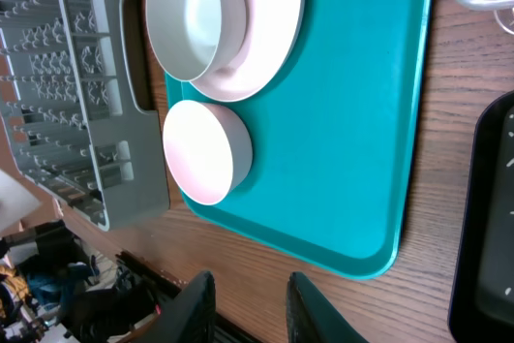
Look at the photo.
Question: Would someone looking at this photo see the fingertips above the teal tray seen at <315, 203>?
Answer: No.

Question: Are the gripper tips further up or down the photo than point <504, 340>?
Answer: Up.

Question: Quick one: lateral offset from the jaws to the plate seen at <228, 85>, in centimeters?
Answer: left 2.3

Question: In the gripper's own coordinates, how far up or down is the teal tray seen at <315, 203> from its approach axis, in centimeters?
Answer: down 9.1

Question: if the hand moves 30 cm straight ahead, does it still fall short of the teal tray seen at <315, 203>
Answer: No.

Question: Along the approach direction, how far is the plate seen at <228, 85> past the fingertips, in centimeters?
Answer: 27.1

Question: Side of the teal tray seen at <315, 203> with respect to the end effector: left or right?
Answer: right

